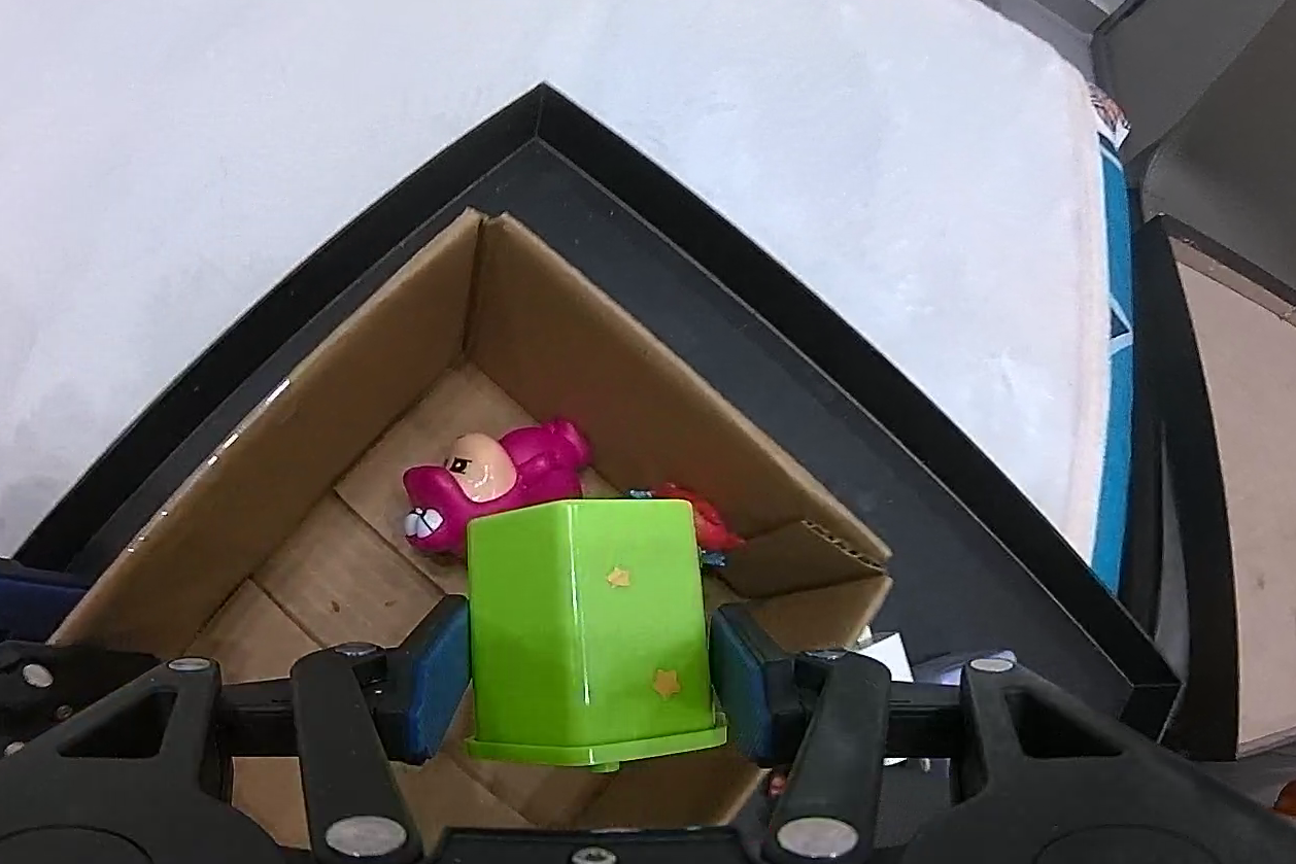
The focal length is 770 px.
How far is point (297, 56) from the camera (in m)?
0.332
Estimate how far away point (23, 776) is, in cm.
5.3
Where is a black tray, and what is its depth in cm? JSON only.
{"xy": [986, 577], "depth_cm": 31.8}
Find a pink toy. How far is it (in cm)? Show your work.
Pixel: (534, 464)
Edges: (405, 521), (583, 437)
Apparent span = √((583 - 405)² + (521 - 437)²) = 197 px
Physical span ≈ 6.8 cm
Depth = focal length · physical span / apparent span = 770 · 6.8 / 197 = 26.6 cm
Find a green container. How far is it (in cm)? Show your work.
Pixel: (585, 595)
Edges: (597, 499), (597, 768)
Apparent span = 768 - 499 = 269 px
Physical span ≈ 4.6 cm
Depth = focal length · physical span / apparent span = 770 · 4.6 / 269 = 13.2 cm
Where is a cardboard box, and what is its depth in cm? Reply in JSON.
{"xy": [288, 553], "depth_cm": 26.3}
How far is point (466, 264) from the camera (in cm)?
22.4
